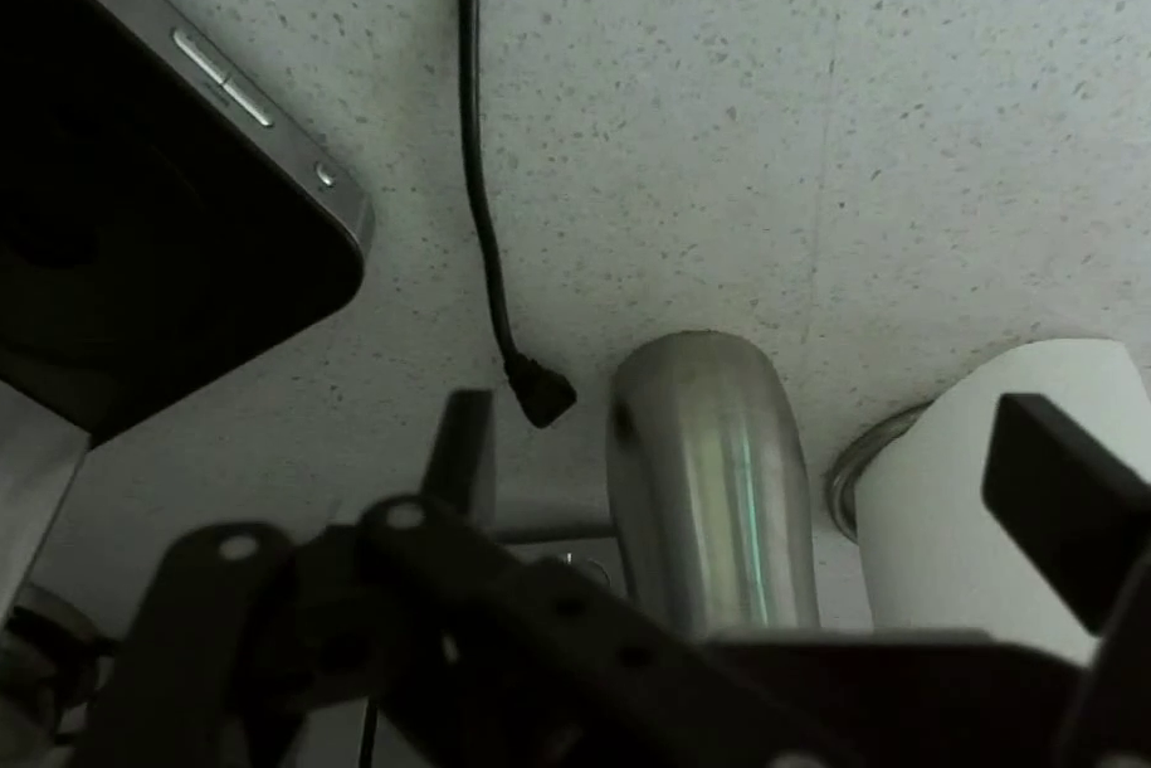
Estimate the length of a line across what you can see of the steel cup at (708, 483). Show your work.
True size ~ 8.3 cm
Edge pixels: (608, 492), (808, 476)
Size in pixels = sqrt((808 - 608)**2 + (492 - 476)**2) = 201 px
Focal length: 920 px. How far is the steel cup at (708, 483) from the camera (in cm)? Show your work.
Depth = focal length * true size / size in pixels = 920 * 8.3 / 201 = 38.0 cm
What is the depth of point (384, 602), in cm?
11.1
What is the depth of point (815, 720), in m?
0.081
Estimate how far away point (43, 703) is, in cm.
56.8
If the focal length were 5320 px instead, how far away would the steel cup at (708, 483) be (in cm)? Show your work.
Depth = focal length * true size / size in pixels = 5320 * 8.3 / 201 = 219.7 cm
